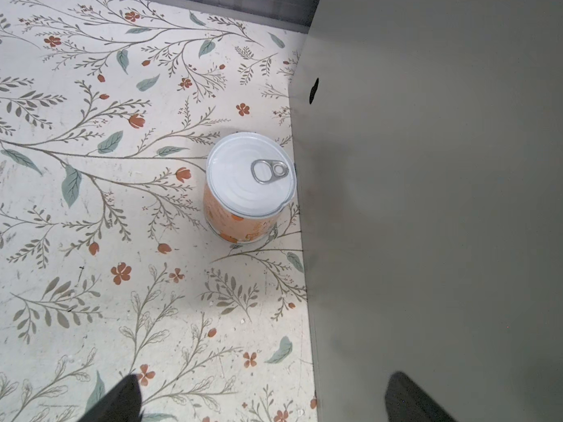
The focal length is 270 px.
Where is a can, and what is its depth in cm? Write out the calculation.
Location: (251, 172)
Endpoints: (206, 184), (295, 192)
Size in pixels = √((295 − 206)² + (192 − 184)²) = 89 px
Real size ≈ 7.2 cm
Distance from the camera = focal length × real size / size in pixels = 270 × 7.2 / 89 = 21.8 cm
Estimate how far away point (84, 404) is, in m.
0.199
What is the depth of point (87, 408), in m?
0.198
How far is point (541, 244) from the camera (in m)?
0.086
